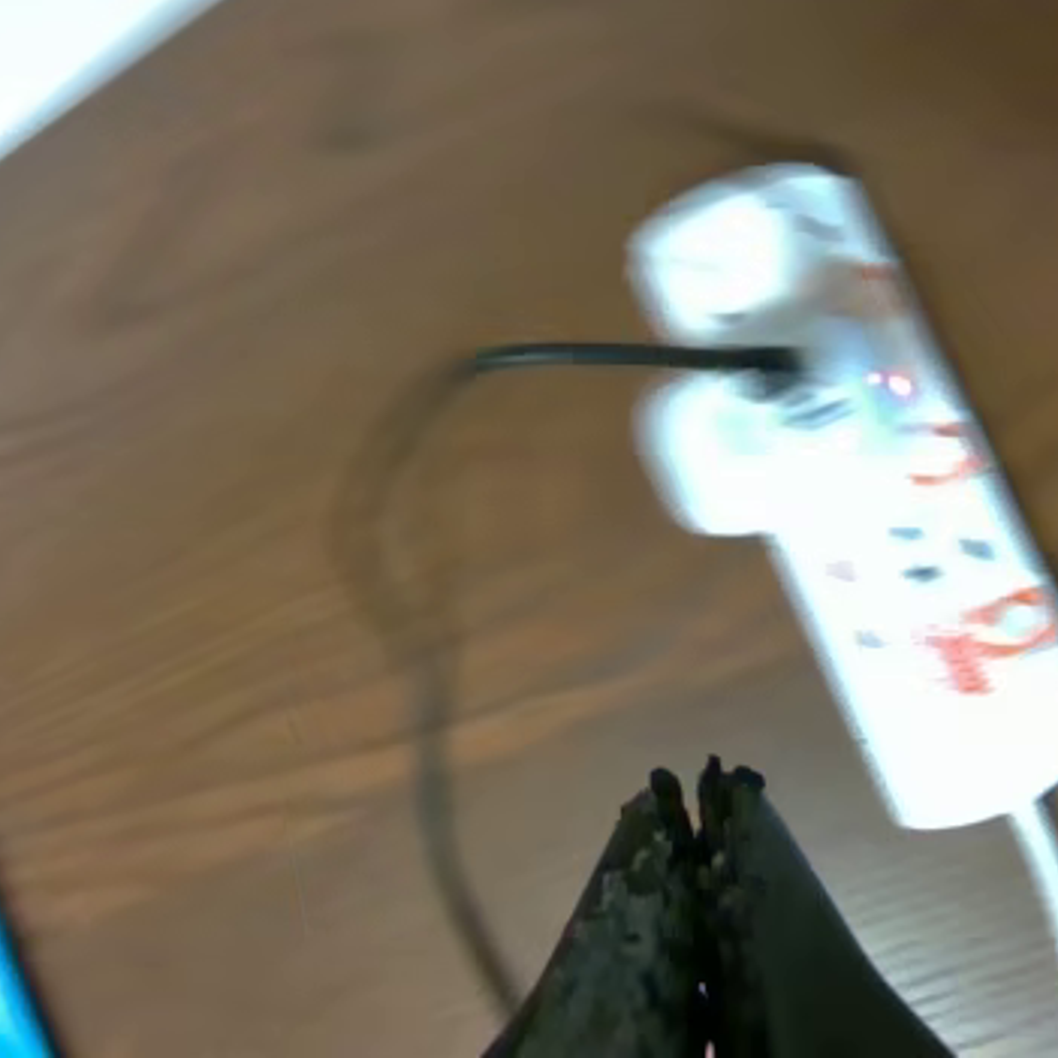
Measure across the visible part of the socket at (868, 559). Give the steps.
Real size ≈ 21.5 cm
Edge pixels: (689, 195), (994, 814)
Size in the image = sqrt((994 - 689)^2 + (814 - 195)^2) = 690 px
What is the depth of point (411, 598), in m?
0.375
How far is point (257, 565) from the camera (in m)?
0.400
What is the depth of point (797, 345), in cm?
27.3
